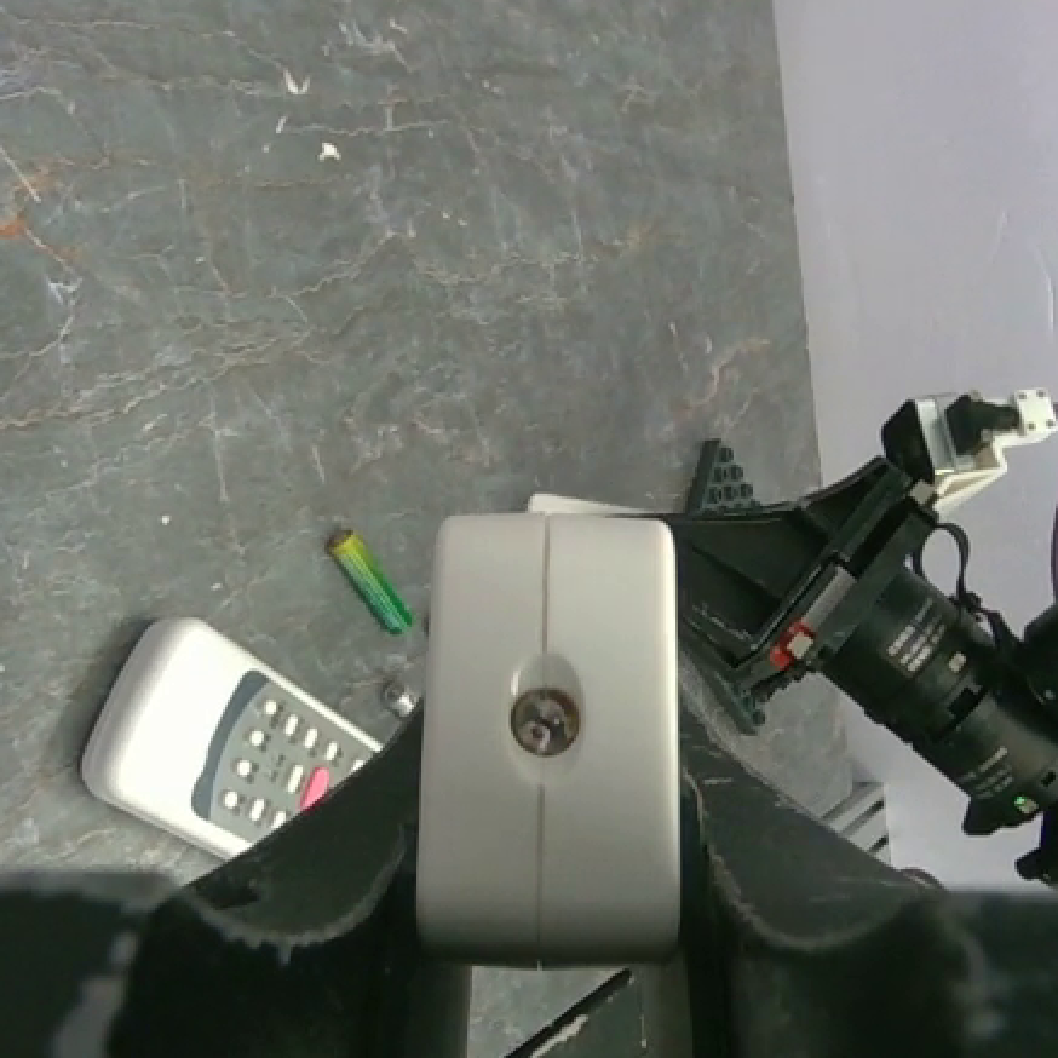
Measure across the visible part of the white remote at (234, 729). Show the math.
Actual size ~ 5.3 cm
Edges: (169, 829), (273, 671)
Size in pixels = sqrt((273 - 169)**2 + (829 - 671)**2) = 189 px
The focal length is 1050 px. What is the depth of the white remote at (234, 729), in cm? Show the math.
Depth = focal length * actual size / size in pixels = 1050 * 5.3 / 189 = 29.4 cm
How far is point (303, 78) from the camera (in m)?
0.37
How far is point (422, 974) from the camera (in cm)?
8.6
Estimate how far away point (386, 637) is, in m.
0.38
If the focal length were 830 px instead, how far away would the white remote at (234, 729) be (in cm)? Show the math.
Depth = focal length * actual size / size in pixels = 830 * 5.3 / 189 = 23.3 cm
